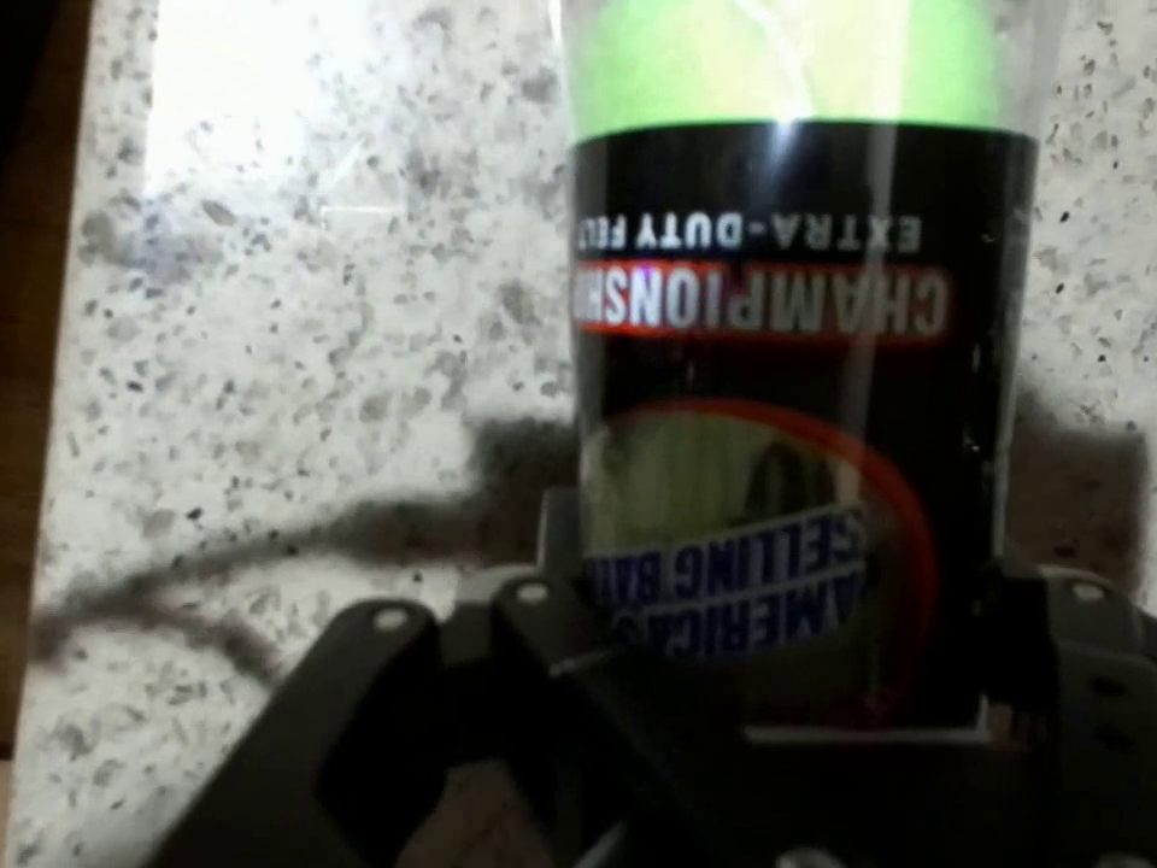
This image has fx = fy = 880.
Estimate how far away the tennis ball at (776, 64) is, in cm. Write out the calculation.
Actual size ≈ 5.7 cm
Endpoints: (570, 71), (995, 57)
Size in the image = √((995 - 570)² + (71 - 57)²) = 425 px
Depth = focal length × actual size / size in the image = 880 × 5.7 / 425 = 11.8 cm
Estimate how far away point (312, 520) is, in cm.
18.0
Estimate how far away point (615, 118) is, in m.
0.121
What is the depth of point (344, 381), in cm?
17.5
